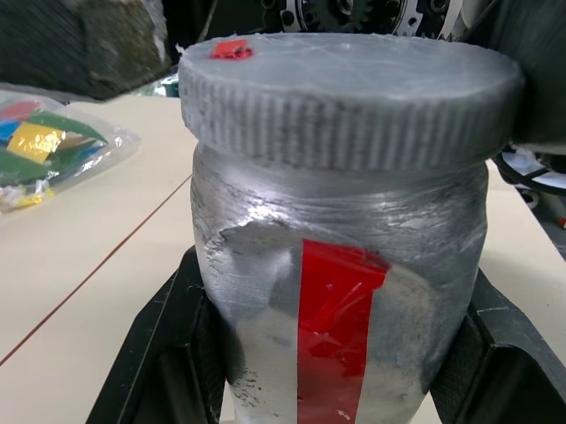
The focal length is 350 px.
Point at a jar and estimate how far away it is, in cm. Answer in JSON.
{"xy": [340, 291], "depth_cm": 5.4}
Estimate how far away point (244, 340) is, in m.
0.063
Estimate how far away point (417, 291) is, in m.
0.054
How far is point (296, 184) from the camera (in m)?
0.051
